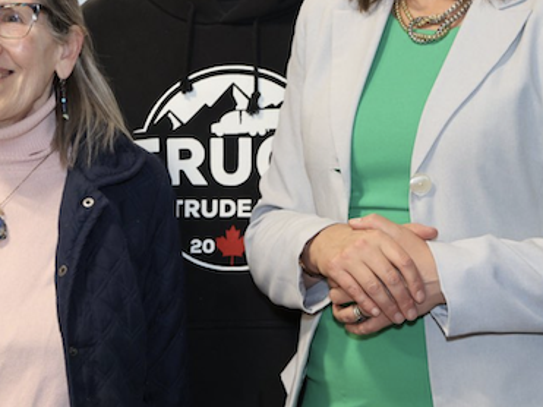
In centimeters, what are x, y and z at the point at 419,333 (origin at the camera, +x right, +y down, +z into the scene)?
(19, 17, 202)

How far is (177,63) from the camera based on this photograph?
2419mm

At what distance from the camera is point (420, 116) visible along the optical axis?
2.02m

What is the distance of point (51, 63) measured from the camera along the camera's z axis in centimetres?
215

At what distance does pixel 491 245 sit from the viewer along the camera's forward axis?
1.90 m

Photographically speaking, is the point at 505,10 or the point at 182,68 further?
the point at 182,68

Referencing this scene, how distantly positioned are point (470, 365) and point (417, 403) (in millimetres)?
89

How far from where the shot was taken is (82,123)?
2.17 m

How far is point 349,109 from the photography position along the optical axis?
2057mm

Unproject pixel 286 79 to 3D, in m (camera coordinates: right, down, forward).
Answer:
(0.02, -0.19, 2.37)

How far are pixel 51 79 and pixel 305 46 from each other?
0.35 m

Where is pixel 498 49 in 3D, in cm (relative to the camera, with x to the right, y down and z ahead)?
(29, -20, 199)

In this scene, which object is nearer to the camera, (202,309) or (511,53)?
(511,53)

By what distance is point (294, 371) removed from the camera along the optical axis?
2.12 metres

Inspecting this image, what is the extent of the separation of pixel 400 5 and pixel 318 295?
16.5 inches

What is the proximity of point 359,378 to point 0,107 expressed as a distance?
0.59 metres

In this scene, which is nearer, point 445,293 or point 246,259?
point 445,293

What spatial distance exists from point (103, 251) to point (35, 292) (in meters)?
0.10

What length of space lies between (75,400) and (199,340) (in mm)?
372

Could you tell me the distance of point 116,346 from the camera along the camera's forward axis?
2072 millimetres

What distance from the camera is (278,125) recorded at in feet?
7.41
